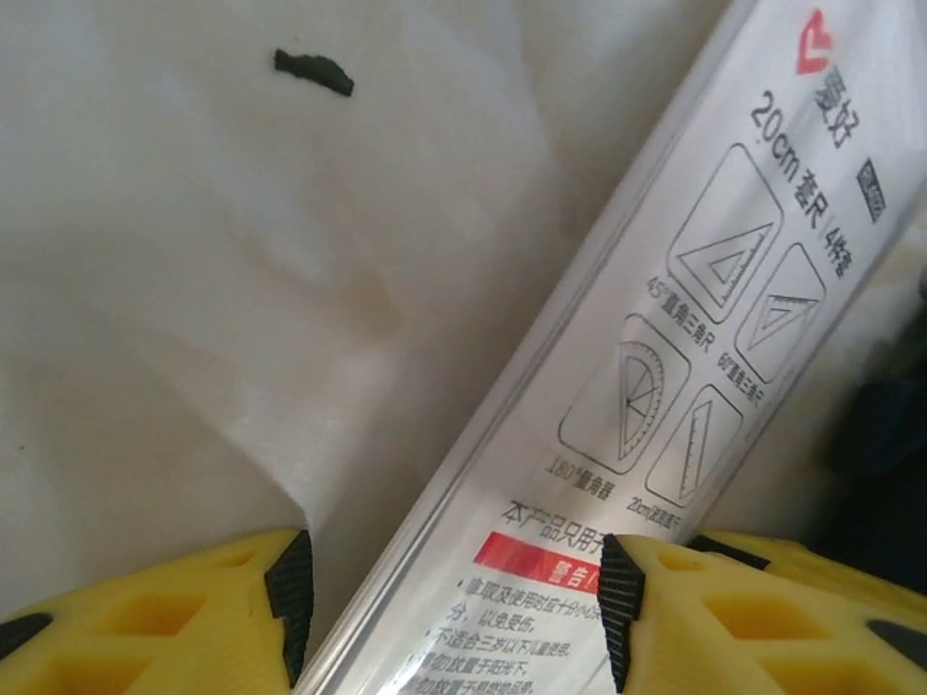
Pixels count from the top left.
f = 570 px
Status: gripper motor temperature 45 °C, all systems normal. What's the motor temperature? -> 45 °C
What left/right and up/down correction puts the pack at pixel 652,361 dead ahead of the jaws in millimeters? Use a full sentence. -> In its own frame, the gripper should go toward the pack at pixel 652,361 by 34 millimetres right and 27 millimetres up.
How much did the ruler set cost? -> I can't tell its cost from the photo.
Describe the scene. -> A white package with Chinese text and line drawings of measuring tools lies diagonally on a pale, wrinkled surface. Two yellow gripper fingers with black ridged tips reach in from the bottom. There is a small dark scrap at the upper left and a dark, blurry object at the right edge.
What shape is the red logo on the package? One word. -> Heart
